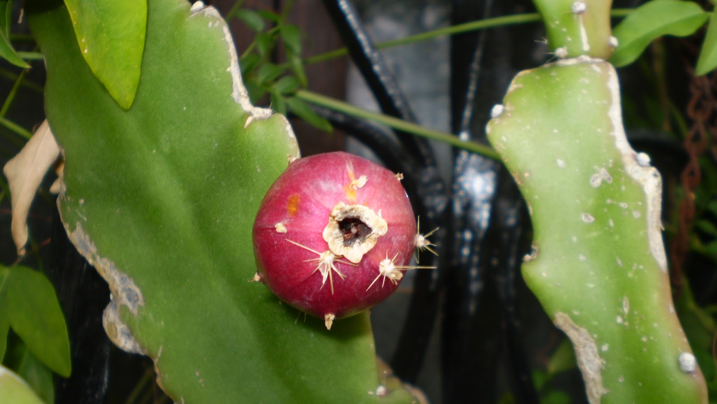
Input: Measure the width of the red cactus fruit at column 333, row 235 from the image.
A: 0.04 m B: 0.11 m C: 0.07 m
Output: A: 0.04 m
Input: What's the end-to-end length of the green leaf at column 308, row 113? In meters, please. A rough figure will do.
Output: 0.02 m
